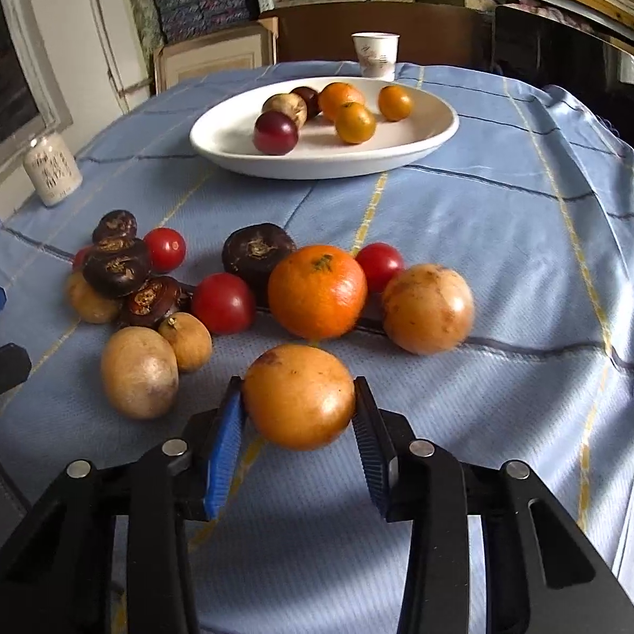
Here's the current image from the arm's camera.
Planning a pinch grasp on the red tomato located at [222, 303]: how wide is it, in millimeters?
Probably around 33 millimeters.
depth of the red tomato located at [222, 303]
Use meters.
Looks like 0.155 meters.
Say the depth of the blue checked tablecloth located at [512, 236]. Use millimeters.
Roughly 190 millimeters from the viewpoint.
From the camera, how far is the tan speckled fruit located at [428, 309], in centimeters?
Around 13.0 centimeters.
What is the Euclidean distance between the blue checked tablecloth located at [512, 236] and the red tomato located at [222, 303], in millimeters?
I get 192 millimeters.
